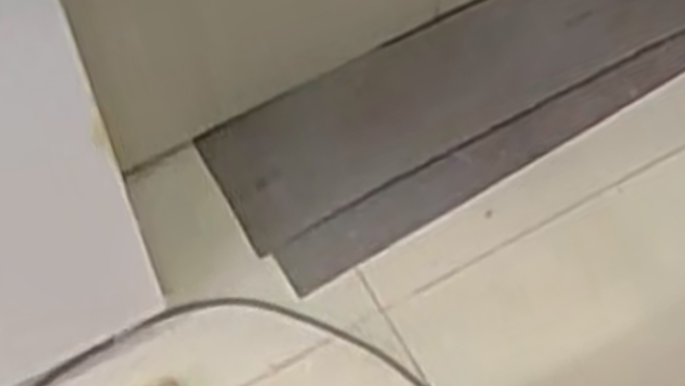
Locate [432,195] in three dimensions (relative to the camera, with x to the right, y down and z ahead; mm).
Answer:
(80, 2, 1200)

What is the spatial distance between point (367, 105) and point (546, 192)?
0.18m

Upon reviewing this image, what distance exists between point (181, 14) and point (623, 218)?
0.44m

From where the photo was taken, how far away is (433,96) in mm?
1231

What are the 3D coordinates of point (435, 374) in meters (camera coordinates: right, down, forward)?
(0.078, 0.153, 1.132)

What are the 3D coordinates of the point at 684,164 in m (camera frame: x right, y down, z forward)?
(0.315, -0.027, 1.237)

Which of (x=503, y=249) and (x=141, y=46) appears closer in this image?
(x=141, y=46)

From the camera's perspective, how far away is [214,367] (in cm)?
113.7

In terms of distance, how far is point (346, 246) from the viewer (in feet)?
3.88

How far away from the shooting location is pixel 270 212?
1.19 meters

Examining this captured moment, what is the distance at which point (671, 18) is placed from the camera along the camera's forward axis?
1288 millimetres

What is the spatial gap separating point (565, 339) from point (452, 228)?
138 mm

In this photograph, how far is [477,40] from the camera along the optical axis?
1.26 m

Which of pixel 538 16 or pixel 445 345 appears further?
pixel 538 16

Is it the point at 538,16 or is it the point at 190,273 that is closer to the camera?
the point at 190,273

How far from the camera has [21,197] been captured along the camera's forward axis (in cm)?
84.1

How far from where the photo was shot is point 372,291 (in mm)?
1160

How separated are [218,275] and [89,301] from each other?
18.5 cm

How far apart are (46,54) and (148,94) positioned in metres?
0.42

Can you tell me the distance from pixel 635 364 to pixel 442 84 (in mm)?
306

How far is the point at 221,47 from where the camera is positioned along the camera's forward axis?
1.13 meters
